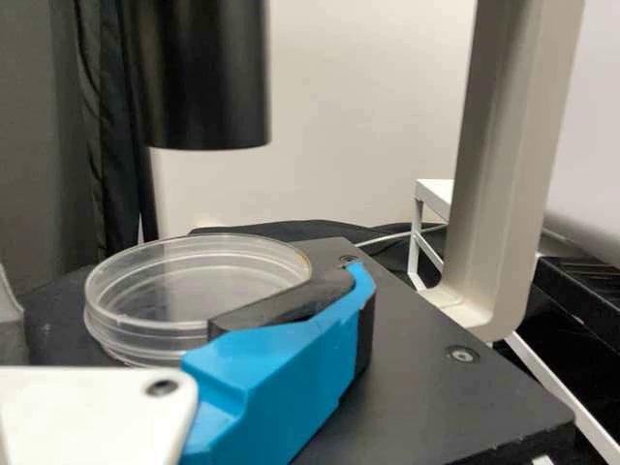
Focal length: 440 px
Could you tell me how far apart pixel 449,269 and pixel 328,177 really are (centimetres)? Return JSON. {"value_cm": 82.8}
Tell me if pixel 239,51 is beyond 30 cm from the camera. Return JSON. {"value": false}
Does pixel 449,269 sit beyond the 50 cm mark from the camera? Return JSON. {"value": false}
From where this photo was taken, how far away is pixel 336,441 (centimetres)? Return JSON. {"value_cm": 12.9}
